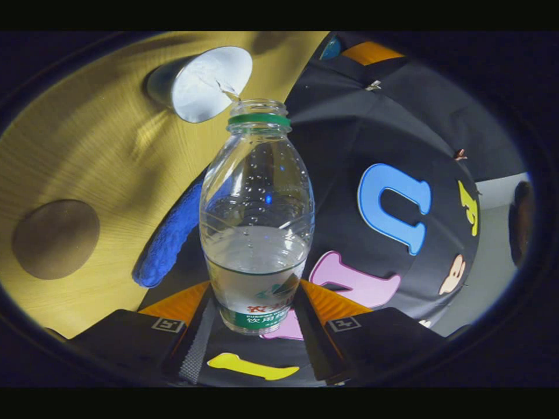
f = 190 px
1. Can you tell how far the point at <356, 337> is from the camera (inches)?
2.4 in
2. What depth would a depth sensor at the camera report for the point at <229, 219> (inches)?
3.5 in
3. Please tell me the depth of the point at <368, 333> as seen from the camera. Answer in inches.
2.5 in
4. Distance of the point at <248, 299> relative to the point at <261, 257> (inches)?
1.4 in
